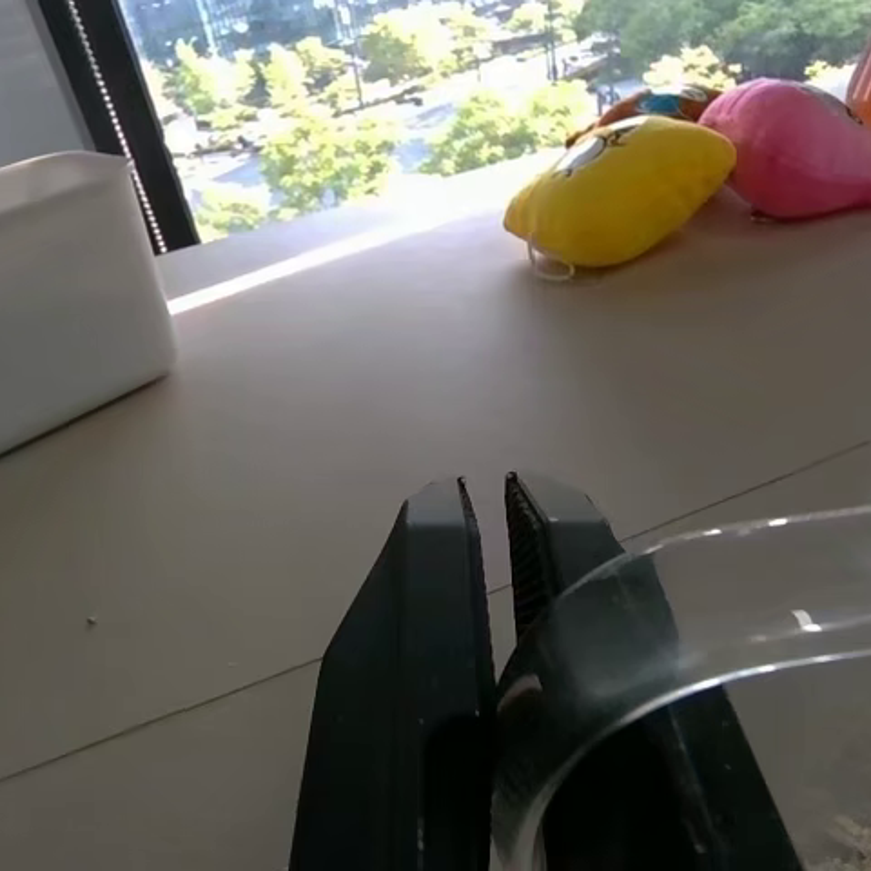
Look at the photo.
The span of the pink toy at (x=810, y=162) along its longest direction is 7.7 centimeters.
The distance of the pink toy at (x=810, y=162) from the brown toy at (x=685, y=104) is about 8.0 centimeters.
